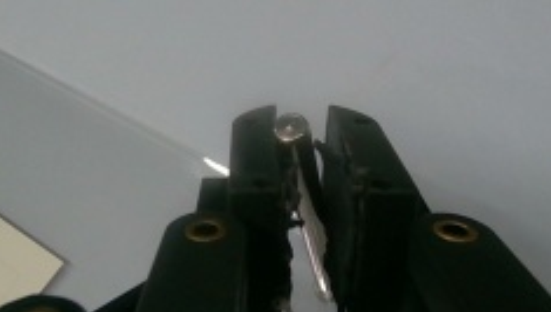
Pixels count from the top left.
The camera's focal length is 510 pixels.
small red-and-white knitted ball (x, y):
Small red-and-white knitted ball not visible.
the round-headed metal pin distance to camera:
10 cm.
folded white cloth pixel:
Not visible.
